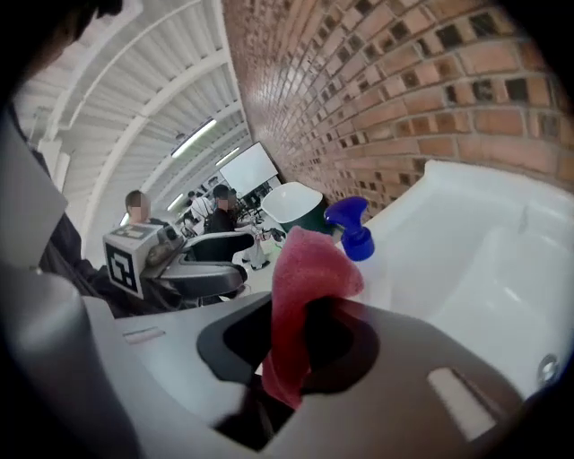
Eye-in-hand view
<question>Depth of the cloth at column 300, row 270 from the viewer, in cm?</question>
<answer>roughly 8.3 cm</answer>
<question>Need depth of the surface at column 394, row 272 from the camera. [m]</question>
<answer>roughly 0.189 m</answer>
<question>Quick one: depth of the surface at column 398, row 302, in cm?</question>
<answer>roughly 15.1 cm</answer>
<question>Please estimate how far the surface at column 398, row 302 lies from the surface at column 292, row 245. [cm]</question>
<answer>roughly 19.2 cm</answer>
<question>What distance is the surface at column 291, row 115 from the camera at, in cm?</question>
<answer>roughly 87.3 cm</answer>
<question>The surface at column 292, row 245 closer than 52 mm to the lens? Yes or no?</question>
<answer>no</answer>
